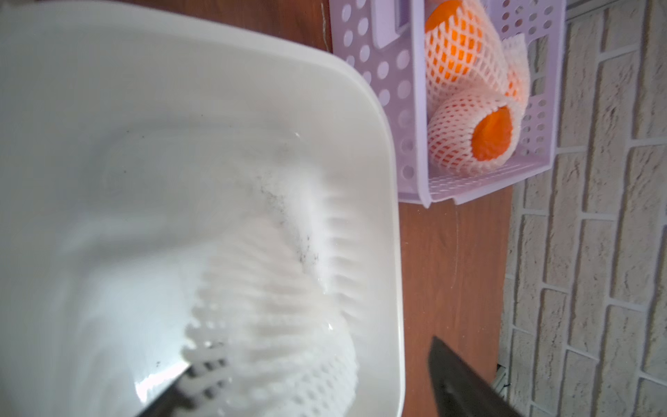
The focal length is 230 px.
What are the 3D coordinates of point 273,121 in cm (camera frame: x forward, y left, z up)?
(15.1, 3.5, 5.7)

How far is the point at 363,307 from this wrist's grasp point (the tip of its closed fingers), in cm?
8.9

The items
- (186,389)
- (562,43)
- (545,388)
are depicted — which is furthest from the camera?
(545,388)

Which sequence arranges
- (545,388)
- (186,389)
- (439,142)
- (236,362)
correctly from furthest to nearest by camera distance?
(545,388), (439,142), (236,362), (186,389)

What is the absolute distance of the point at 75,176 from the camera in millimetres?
104

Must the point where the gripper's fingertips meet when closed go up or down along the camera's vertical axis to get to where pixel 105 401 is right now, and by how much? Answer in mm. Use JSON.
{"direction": "down", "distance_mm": 39}

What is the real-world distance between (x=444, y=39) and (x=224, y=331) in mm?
284

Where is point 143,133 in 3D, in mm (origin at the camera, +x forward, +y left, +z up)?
(116, 92, 38)

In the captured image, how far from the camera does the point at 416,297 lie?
0.296 metres

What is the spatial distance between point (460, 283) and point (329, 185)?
308 millimetres

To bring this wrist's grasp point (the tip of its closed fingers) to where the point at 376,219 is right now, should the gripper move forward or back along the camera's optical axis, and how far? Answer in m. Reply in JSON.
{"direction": "forward", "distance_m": 0.059}

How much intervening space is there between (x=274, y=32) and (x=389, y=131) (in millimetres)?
103

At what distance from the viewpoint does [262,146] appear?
0.154 meters

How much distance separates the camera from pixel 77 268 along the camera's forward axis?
0.354ft

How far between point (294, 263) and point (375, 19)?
0.520 ft

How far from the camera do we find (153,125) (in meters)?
0.117

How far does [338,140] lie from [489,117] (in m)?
0.155

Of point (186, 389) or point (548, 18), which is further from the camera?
point (548, 18)

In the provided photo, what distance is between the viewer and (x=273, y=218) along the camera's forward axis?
165mm

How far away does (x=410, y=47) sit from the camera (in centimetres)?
12.2

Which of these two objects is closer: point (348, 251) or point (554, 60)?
point (348, 251)

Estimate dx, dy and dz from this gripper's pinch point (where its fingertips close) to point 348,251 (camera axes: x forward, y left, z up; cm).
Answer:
(8.4, -1.5, 2.4)

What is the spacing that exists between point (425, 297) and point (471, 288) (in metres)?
0.147

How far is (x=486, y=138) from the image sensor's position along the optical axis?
21.2cm

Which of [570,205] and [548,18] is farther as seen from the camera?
[570,205]

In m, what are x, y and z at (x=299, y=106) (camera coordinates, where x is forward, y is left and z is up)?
(0.137, 0.017, 0.059)

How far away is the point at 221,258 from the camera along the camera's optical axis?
14.6 centimetres
